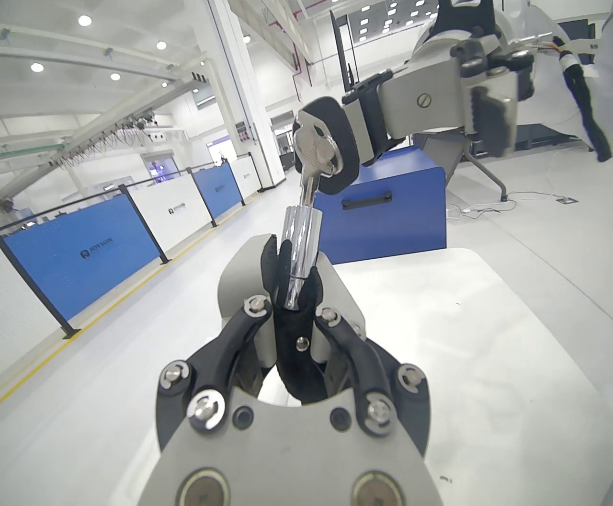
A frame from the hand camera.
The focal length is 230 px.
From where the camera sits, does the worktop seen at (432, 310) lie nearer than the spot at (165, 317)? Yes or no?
Yes.
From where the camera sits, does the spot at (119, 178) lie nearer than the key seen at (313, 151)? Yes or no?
No.
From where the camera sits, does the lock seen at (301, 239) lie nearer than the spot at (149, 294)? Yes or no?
Yes.
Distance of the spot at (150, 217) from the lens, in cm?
347.9 cm.
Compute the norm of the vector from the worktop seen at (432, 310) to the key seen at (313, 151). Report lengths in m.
0.457 m.
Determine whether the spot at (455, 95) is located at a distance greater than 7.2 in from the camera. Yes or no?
No.
